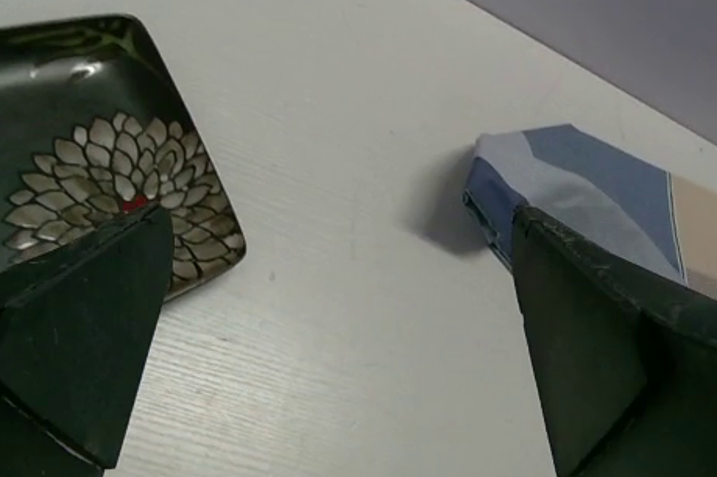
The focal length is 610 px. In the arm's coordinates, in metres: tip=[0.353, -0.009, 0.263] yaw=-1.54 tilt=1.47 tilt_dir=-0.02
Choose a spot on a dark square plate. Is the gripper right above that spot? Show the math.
Dark square plate: pixel (21, 136)
Where the gripper would land: (136, 395)
Offset right in the picture ≈ -0.097 m
Offset up in the picture ≈ 0.134 m
Picture right, in the arm's axes = (cos(yaw), sin(yaw)) = (cos(-1.54), sin(-1.54)) = (0.031, -1.000)
Picture up, in the arm's axes = (-sin(yaw), cos(yaw)) = (1.000, 0.031)
Move = offset right × picture right + offset up × picture up = -0.097 × (0.031, -1.000) + 0.134 × (1.000, 0.031) = (0.131, 0.101) m
Goal = tip + move = (0.353, -0.009) + (0.131, 0.101) = (0.484, 0.092) m
Length of the move = √(0.131² + 0.101²) = 0.165 m
Lined up (within 0.02 m)? 0.165 ≥ 0.02, so no
